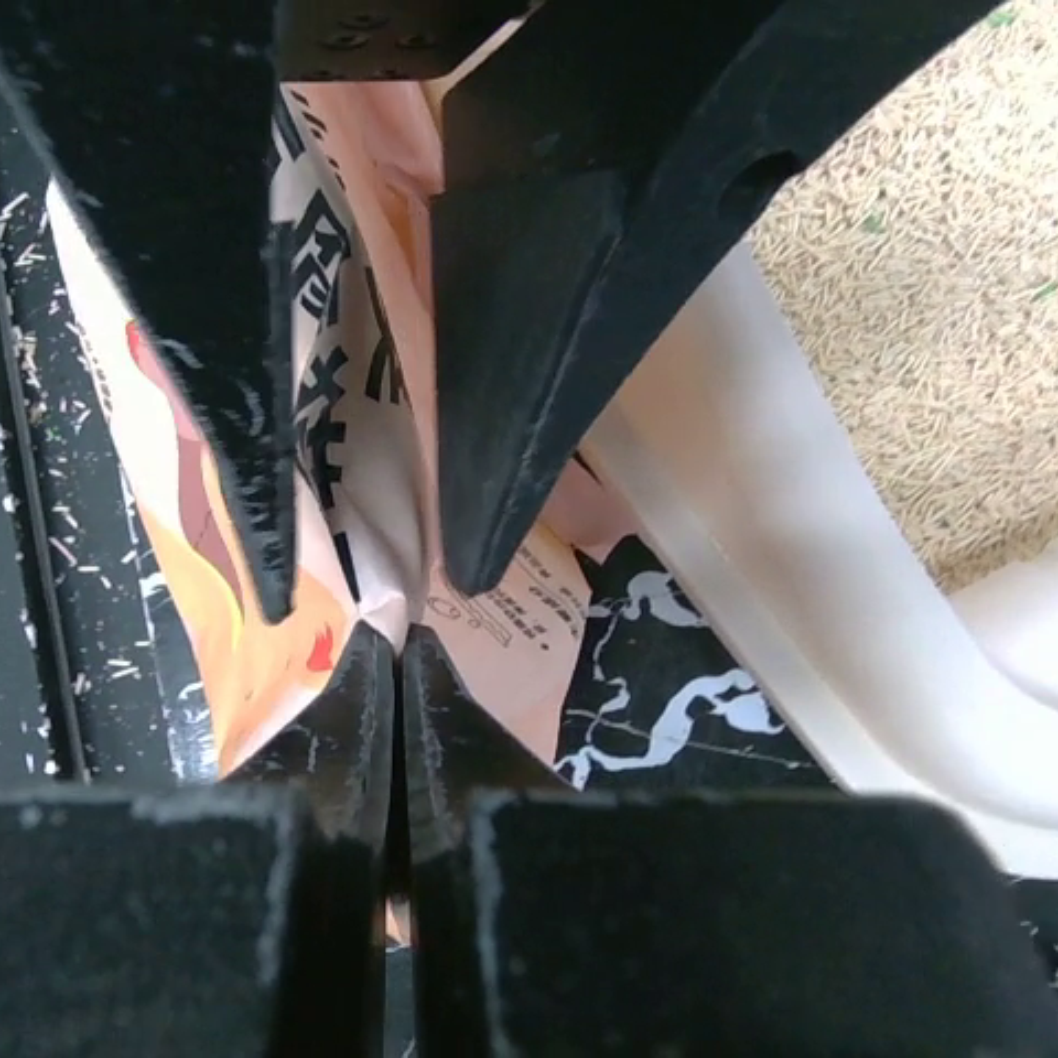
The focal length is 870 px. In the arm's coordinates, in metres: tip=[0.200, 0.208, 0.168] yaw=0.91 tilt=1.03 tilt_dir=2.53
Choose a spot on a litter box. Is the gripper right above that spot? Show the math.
Litter box: pixel (964, 699)
Going straight down, the gripper lands at: (443, 664)
Offset right in the picture ≈ 0.121 m
Offset up in the picture ≈ -0.010 m
Picture right, in the arm's axes = (cos(yaw), sin(yaw)) = (cos(0.91), sin(0.91)) = (0.614, 0.790)
Picture up, in the arm's axes = (-sin(yaw), cos(yaw)) = (-0.790, 0.614)
Move = offset right × picture right + offset up × picture up = 0.121 × (0.614, 0.790) + (-0.010) × (-0.790, 0.614) = (0.082, 0.089) m
New position = tip + move = (0.200, 0.208) + (0.082, 0.089) = (0.282, 0.297) m
Distance to move = √(0.082² + 0.089²) = 0.121 m
Lined up (within 0.02 m)? 0.121 ≥ 0.02, so no
